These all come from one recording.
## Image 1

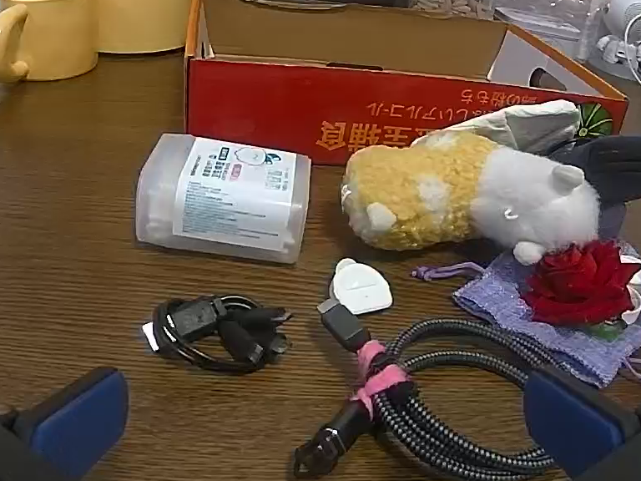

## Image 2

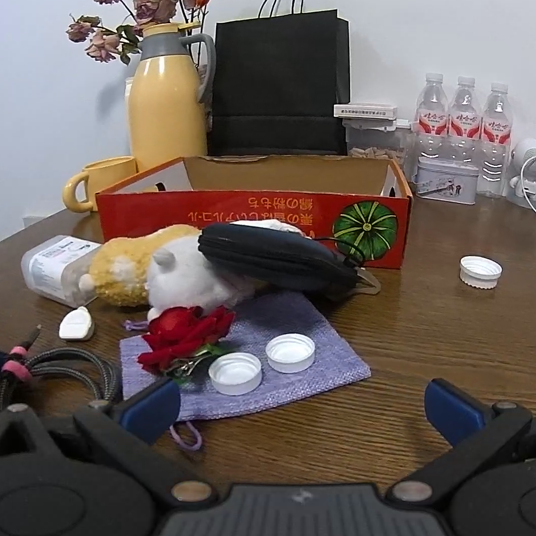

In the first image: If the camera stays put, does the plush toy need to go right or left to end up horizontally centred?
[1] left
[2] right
[1]
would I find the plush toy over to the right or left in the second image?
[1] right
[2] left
[2]
